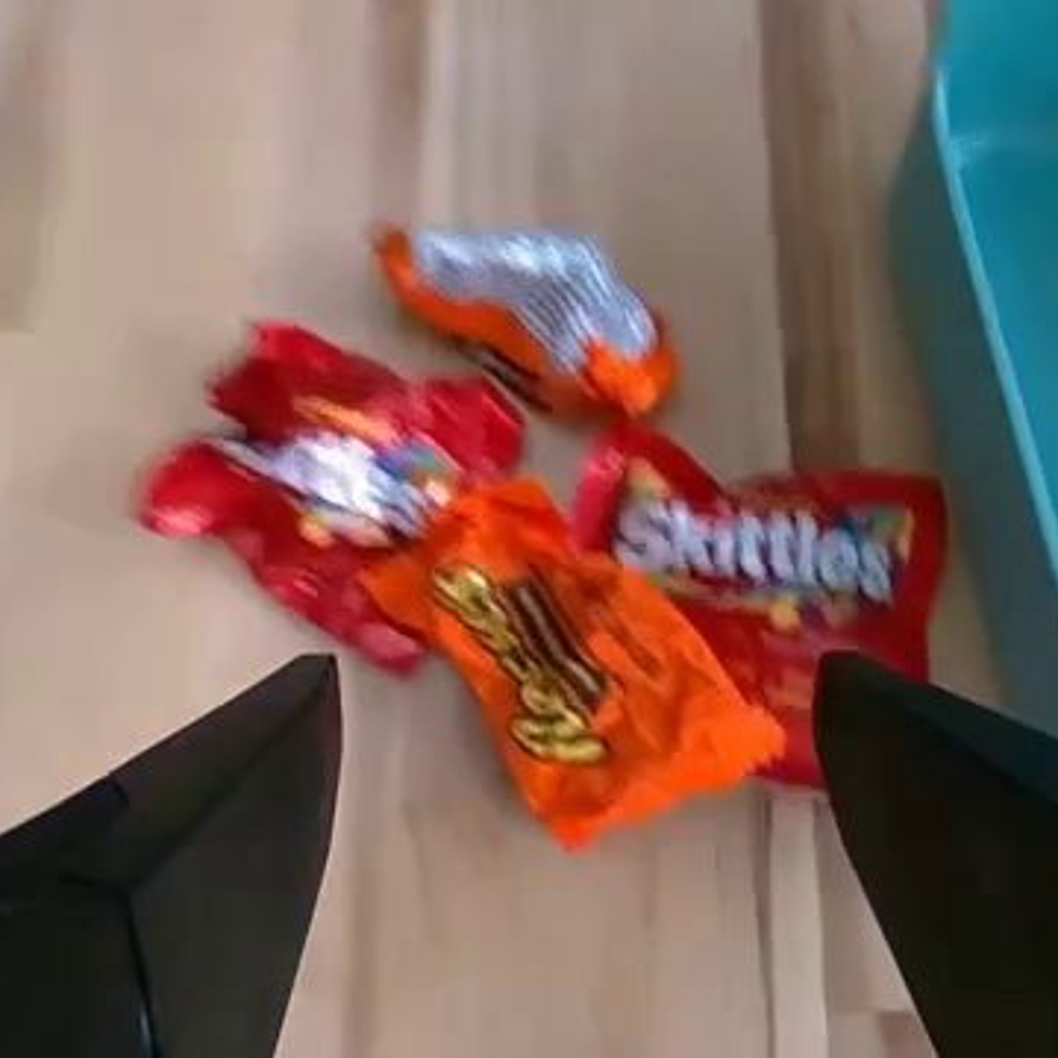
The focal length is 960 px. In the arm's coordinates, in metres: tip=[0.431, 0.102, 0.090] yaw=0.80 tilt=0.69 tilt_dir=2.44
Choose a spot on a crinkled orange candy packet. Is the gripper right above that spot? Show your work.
Crinkled orange candy packet: at (630, 730)
Spot straight below the gripper: (576, 754)
Error right in the image ≈ 0.010 m
Error up in the image ≈ 0.004 m
Image right, in the arm's axes = (cos(yaw), sin(yaw)) = (cos(0.80), sin(0.80)) = (0.697, 0.717)
Image up, in the arm's axes = (-sin(yaw), cos(yaw)) = (-0.717, 0.697)
Move = error right * image right + error up * image up = 0.010 * (0.697, 0.717) + 0.004 * (-0.717, 0.697) = (0.004, 0.010) m
Goal = tip + move = (0.431, 0.102) + (0.004, 0.010) = (0.435, 0.112) m
Distance to move = sqrt(0.004^2 + 0.010^2) = 0.011 m
Lined up (within 0.02 m)? 0.011 < 0.02, so yes
